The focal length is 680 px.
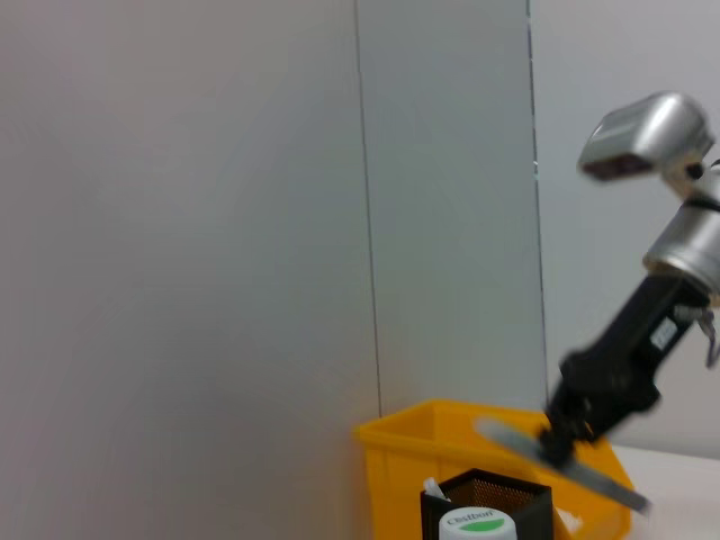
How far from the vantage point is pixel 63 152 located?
1.480ft

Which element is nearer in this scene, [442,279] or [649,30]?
[442,279]

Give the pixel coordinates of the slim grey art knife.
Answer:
(593, 479)

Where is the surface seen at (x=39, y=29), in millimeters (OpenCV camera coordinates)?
(-198, -155, 439)

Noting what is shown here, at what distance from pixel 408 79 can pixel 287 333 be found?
336 mm

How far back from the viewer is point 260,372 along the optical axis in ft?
1.915

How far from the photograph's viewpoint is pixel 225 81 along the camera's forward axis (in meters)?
0.559

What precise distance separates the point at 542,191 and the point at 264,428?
608mm

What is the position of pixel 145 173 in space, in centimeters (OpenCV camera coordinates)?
(-15.0, -7.2, 49.9)

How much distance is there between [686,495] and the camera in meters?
0.767

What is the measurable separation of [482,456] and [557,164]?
0.553 m

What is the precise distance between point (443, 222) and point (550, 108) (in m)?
0.309

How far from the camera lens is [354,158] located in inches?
27.07

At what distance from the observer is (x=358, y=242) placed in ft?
2.260

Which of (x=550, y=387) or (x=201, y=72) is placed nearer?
(x=201, y=72)

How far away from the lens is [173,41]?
1.709 ft

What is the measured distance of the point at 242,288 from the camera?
56.9 centimetres

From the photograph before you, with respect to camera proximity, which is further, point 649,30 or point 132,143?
point 649,30
